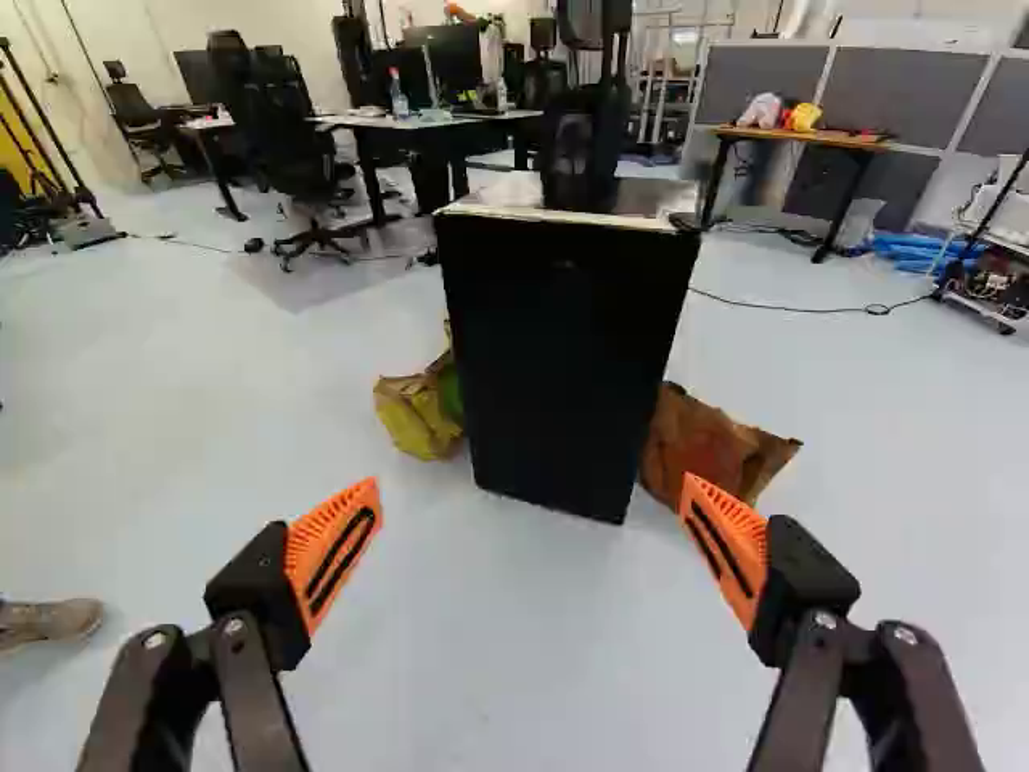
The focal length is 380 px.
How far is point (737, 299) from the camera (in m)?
2.113
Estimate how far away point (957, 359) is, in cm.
167.1
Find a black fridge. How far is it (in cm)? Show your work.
Pixel: (561, 356)
Endpoints: (449, 322), (662, 379)
Apparent span = √((662 − 449)² + (379 − 322)²) = 220 px
Physical span ≈ 45.7 cm
Depth = focal length × physical span ÷ apparent span = 380 × 45.7 ÷ 220 = 78.9 cm
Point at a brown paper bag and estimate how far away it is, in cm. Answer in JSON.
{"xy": [717, 449], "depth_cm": 102.2}
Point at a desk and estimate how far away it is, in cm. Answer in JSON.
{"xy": [836, 140], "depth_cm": 217.9}
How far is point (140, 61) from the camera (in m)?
4.048
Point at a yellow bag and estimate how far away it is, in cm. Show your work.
Pixel: (417, 415)
Endpoints: (410, 375), (447, 456)
Apparent span = √((447 − 410)² + (456 − 375)²) = 89 px
Physical span ≈ 29.6 cm
Depth = focal length × physical span ÷ apparent span = 380 × 29.6 ÷ 89 = 126.4 cm
